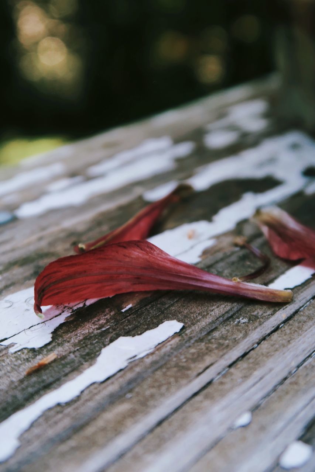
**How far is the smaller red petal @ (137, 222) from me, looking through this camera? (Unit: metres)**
The smaller red petal @ (137, 222) appears at a camera distance of 0.150 metres.

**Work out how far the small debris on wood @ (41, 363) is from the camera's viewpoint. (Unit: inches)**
In camera coordinates, the small debris on wood @ (41, 363) has a depth of 4.7 inches.

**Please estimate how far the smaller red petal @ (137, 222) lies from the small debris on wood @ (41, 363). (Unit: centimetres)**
The straight-line distance between the smaller red petal @ (137, 222) and the small debris on wood @ (41, 363) is 4.5 centimetres.

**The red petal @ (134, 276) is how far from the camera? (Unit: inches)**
The estimated depth of the red petal @ (134, 276) from the camera is 5.0 inches.

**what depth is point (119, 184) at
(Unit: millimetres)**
From where the picture was taken, point (119, 184) is about 186 millimetres away.

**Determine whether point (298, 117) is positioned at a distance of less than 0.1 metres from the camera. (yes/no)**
No

